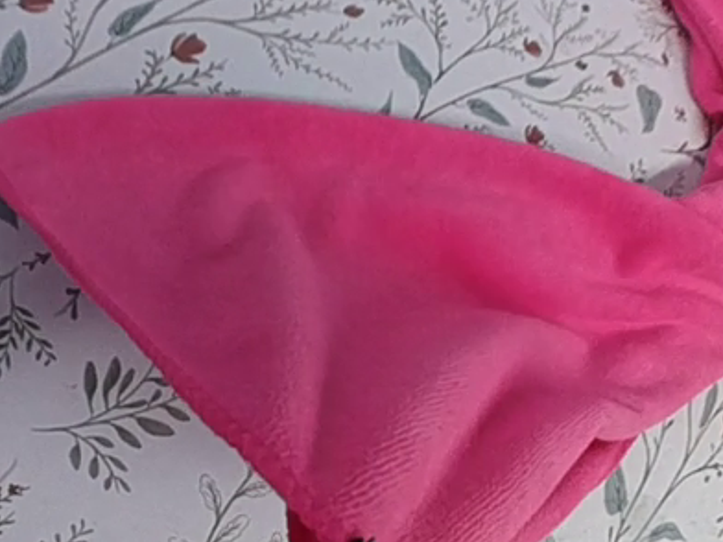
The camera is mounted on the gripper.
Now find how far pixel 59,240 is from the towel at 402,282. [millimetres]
123
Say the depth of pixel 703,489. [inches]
10.9
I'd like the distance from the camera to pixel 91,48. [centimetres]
23.4
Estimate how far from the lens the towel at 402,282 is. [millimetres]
232
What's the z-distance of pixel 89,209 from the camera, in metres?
0.204
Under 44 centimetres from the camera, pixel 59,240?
Yes.
